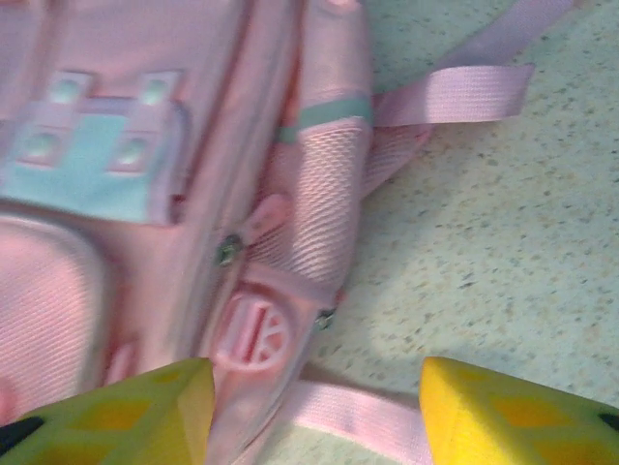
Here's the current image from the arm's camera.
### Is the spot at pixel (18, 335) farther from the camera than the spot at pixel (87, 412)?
Yes.

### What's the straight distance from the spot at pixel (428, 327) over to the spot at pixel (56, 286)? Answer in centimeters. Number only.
17.6

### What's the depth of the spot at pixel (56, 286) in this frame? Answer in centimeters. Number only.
15.7

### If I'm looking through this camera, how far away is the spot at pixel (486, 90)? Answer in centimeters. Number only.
17.1

